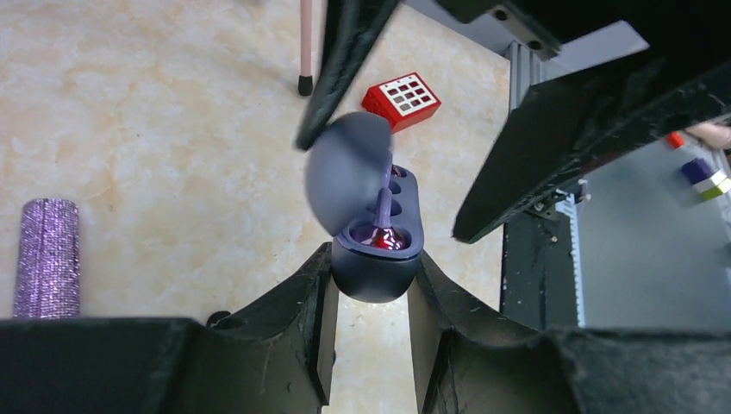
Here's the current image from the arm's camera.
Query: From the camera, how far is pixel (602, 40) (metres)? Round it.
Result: approximately 0.72 m
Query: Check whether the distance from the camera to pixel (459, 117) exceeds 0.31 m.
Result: yep
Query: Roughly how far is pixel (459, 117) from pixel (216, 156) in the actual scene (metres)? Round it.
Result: approximately 0.37 m
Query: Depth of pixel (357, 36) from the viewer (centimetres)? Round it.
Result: approximately 10 cm
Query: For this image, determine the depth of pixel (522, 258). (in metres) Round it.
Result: approximately 0.51 m
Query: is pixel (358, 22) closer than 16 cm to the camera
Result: yep
